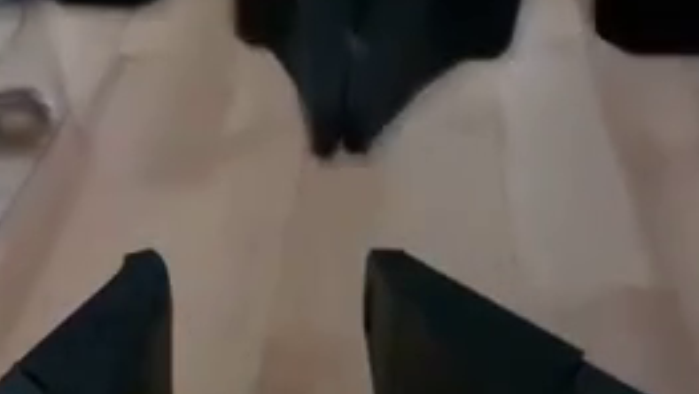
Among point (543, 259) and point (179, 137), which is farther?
point (179, 137)

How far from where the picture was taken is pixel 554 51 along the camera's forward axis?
465mm

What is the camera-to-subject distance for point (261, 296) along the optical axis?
1.136 feet

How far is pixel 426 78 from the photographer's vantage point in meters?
0.18

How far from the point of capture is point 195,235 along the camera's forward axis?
383 millimetres

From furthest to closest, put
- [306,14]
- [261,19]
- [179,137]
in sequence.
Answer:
[179,137] → [261,19] → [306,14]

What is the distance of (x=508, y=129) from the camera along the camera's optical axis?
1.362 ft

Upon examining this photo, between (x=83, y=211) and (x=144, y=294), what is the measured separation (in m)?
0.34

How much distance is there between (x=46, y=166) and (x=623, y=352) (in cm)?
29.4

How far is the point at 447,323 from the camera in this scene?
86mm

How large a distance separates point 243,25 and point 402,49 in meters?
0.07

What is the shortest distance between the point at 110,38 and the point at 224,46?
3.62 inches

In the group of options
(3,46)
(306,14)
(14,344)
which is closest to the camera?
(306,14)

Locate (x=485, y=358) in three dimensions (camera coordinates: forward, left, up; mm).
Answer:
(79, -11, -14)

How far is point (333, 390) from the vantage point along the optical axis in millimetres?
306

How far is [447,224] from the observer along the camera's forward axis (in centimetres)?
36.7

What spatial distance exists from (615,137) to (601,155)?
0.01 m

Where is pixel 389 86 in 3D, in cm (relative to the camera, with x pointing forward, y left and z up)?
(16.1, -0.7, 2.0)

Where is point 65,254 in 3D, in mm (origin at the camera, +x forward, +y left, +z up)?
(384, 131, -27)

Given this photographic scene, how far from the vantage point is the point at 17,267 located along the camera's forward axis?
14.93 inches

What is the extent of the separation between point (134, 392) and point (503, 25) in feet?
0.51

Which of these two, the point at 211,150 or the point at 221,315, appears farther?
the point at 211,150

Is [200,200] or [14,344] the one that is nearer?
[14,344]
